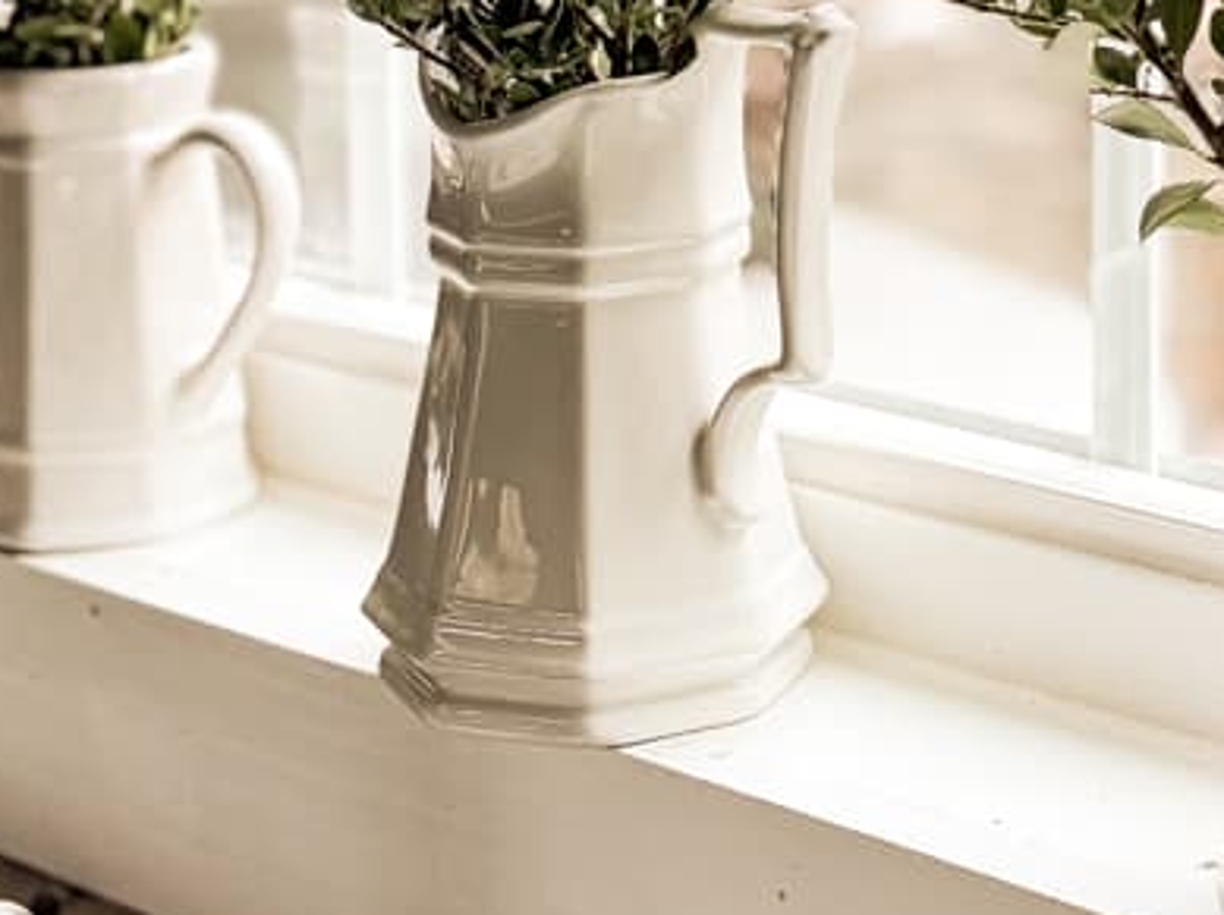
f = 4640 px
Question: How far into the scene is the white ceramic pitcher @ <612, 404>, counting from the camera?
Answer: 1.26 m.

Question: How far into the scene is the pitcher handle @ <794, 243>, counting from the camera?
Answer: 1.26 m.

Question: How far into the scene is the surface at <1096, 583>, counting from the camera?
Answer: 1.32 m.

Question: How far into the scene is the surface at <350, 404>, counting from the camera?
Answer: 1.51 m.

Question: How far into the scene is the surface at <951, 734>, counting from the camera?
Answer: 1.31 m.

